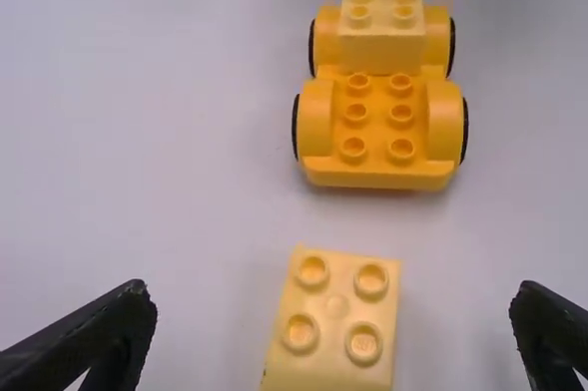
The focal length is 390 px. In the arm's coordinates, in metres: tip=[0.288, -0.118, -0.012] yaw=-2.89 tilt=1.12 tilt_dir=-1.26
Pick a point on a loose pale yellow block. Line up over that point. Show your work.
Loose pale yellow block: at (334, 327)
Where the gripper would land: (335, 316)
Gap right in the picture ~ 0.000 m
Gap up in the picture ~ -0.003 m
Picture right, in the arm's axes = (cos(yaw), sin(yaw)) = (cos(-2.89), sin(-2.89)) = (-0.969, -0.249)
Picture up, in the arm's axes = (-sin(yaw), cos(yaw)) = (0.249, -0.969)
Move = gap right * picture right + gap up * picture up = 0.000 * (-0.969, -0.249) + (-0.003) * (0.249, -0.969) = (-0.001, 0.003) m
Goal = tip + move = (0.288, -0.118) + (-0.001, 0.003) = (0.287, -0.115) m
Length of the move = sqrt((-0.001)**2 + 0.003**2) = 0.003 m
Lined up before the move (within 0.02 m)? 0.003 < 0.02, so yes
